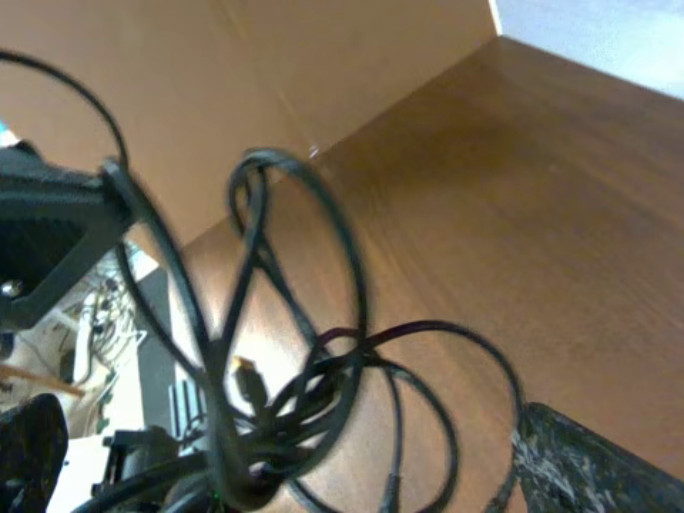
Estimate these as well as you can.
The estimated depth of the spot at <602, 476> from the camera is 74 mm.
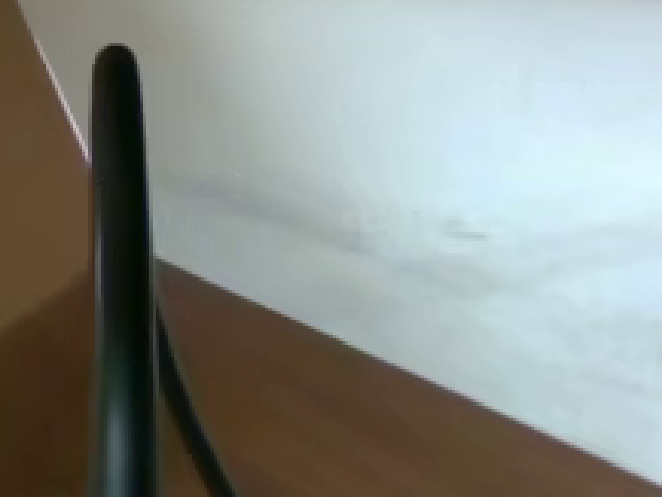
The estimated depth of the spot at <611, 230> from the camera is 619 mm.
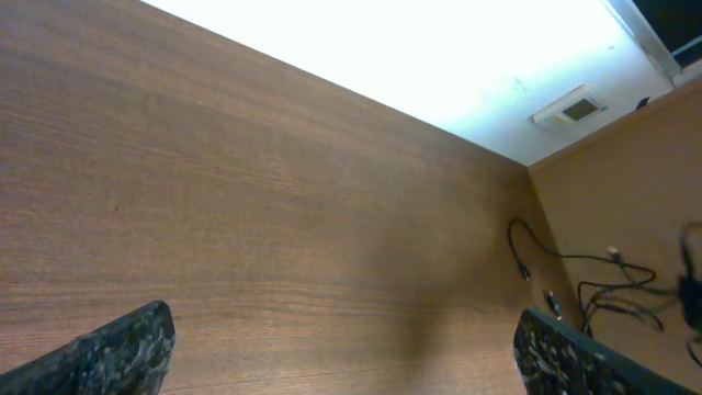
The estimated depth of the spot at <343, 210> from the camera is 549 mm.
